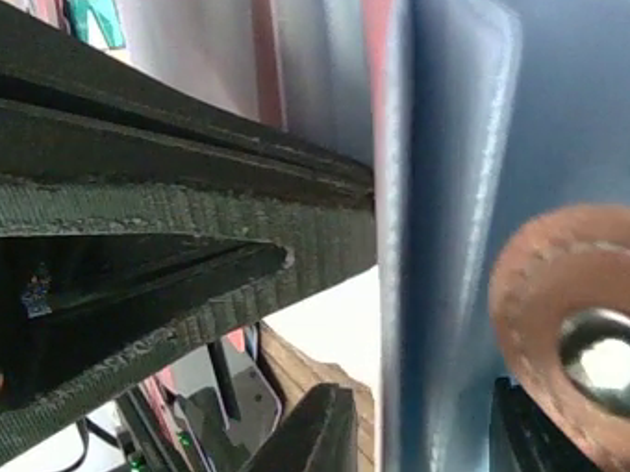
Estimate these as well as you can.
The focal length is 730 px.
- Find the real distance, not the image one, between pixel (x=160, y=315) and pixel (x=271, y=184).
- Around 3.2 cm.
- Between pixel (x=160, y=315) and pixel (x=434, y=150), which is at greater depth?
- Pixel (x=160, y=315).
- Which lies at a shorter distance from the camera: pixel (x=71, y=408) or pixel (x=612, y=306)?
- Pixel (x=612, y=306).
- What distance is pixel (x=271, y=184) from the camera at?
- Around 10.9 cm.
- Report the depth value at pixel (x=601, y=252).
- Around 6.0 cm.
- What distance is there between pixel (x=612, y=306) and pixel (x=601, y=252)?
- Around 0.5 cm.
